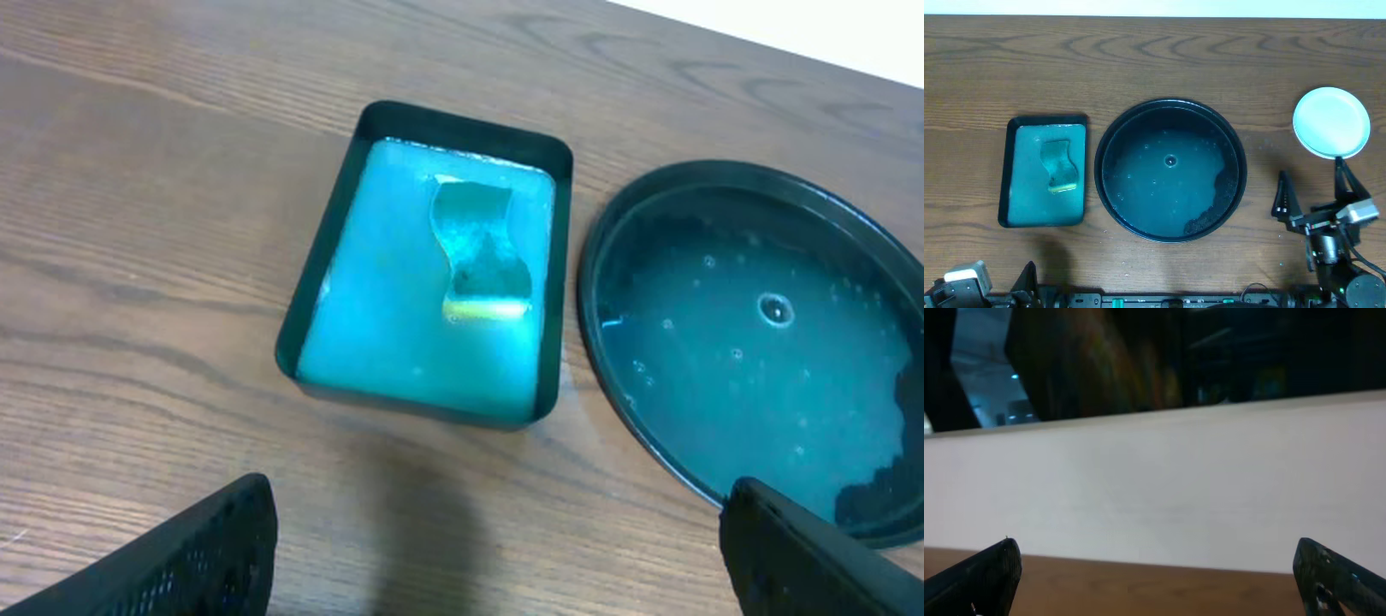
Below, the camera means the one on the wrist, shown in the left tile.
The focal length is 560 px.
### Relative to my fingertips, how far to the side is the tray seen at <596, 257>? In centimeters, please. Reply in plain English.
The left-right offset of the tray seen at <596, 257> with respect to the end effector is 8.2 centimeters right.

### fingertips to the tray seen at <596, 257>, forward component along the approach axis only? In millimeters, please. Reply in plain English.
The along-axis distance from the fingertips to the tray seen at <596, 257> works out to 381 millimeters.

